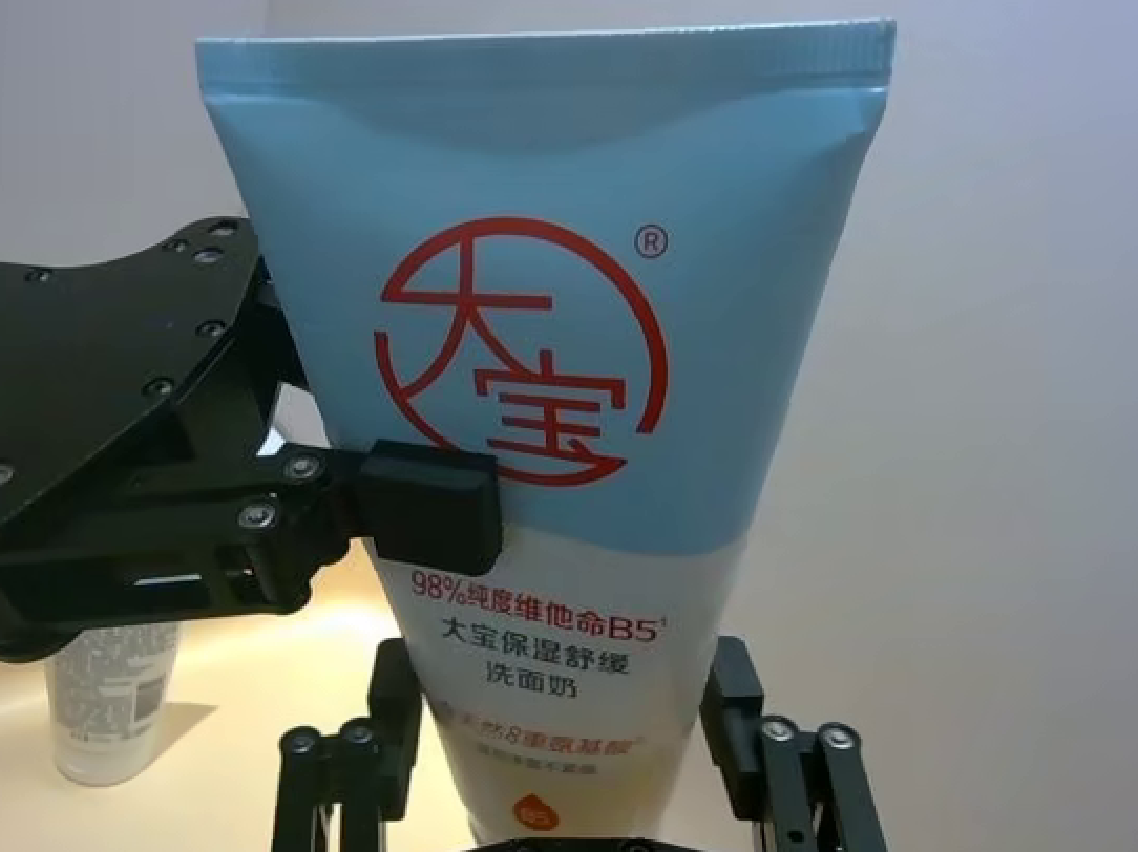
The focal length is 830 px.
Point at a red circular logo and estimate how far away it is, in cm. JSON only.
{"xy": [567, 414], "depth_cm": 10.6}
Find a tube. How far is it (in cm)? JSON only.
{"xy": [549, 250], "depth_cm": 9.3}
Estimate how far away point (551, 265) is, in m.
0.094
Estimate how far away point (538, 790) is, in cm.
15.4
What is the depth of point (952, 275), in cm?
31.3
